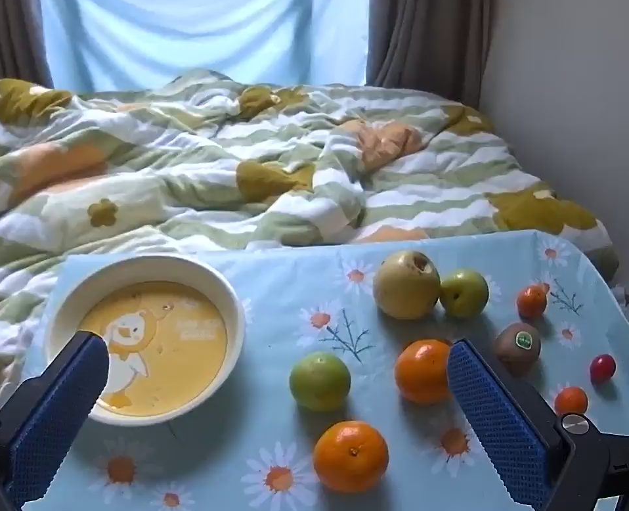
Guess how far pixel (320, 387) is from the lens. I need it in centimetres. 31.4 cm
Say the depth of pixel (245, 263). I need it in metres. 0.466 m
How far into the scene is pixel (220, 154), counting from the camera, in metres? 0.892 m
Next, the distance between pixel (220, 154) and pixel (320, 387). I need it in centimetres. 70.6 cm
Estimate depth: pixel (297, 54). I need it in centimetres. 147.3 cm
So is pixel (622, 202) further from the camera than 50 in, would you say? no
